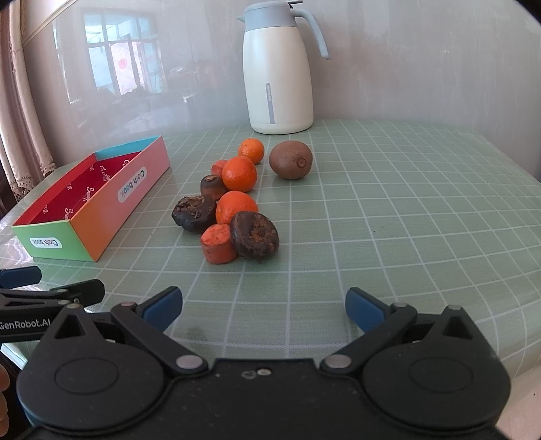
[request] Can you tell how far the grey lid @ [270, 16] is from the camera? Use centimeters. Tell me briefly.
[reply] 31.4 cm.
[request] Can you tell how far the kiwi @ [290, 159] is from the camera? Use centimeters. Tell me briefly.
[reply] 27.2 cm.
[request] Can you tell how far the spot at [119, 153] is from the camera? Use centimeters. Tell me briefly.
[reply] 38.3 cm.
